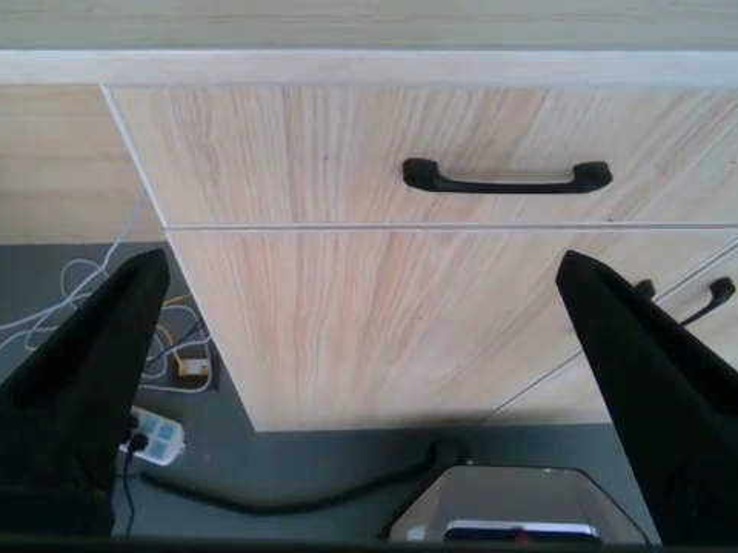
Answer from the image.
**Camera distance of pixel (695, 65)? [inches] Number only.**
10.4

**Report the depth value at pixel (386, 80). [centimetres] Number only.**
25.2

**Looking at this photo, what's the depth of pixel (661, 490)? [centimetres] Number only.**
9.6

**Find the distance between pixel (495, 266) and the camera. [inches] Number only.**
17.2

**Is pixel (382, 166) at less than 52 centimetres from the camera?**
yep

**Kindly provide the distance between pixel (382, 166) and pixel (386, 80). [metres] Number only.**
0.067

